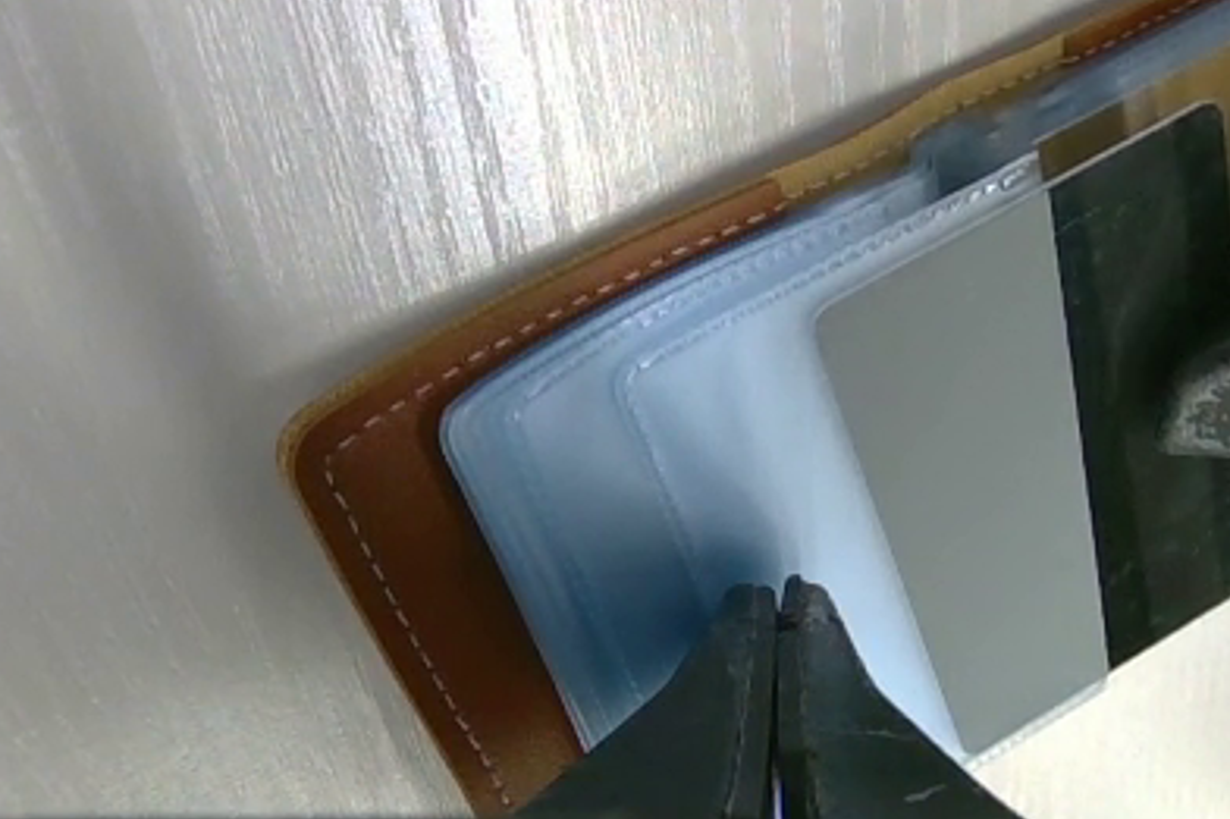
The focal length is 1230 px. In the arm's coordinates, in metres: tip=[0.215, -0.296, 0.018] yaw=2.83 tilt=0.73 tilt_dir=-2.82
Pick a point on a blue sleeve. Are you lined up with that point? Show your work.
Blue sleeve: pixel (691, 472)
Where the gripper would land if lowered straight down: (739, 584)
Offset right in the picture: about -0.012 m
Offset up in the picture: about 0.024 m
Picture right, in the arm's axes = (cos(yaw), sin(yaw)) = (cos(2.83), sin(2.83)) = (-0.952, 0.307)
Picture up, in the arm's axes = (-sin(yaw), cos(yaw)) = (-0.307, -0.952)
Move = offset right * picture right + offset up * picture up = -0.012 * (-0.952, 0.307) + 0.024 * (-0.307, -0.952) = (0.004, -0.027) m
New position = tip + move = (0.215, -0.296) + (0.004, -0.027) = (0.219, -0.323) m
Length of the move = sqrt(0.004^2 + (-0.027)^2) = 0.027 m
Lined up (within 0.02 m)? 0.027 >= 0.02, so no
